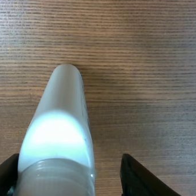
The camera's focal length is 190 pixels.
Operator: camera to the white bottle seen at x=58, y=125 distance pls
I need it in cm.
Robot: 6.9 centimetres
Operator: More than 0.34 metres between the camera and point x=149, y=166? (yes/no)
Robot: No
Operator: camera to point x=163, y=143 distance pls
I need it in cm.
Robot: 19.4 centimetres
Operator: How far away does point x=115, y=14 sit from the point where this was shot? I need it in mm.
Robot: 143 millimetres
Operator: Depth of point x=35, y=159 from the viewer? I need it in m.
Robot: 0.070 metres
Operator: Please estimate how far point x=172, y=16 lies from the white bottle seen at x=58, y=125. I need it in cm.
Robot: 12.9 centimetres
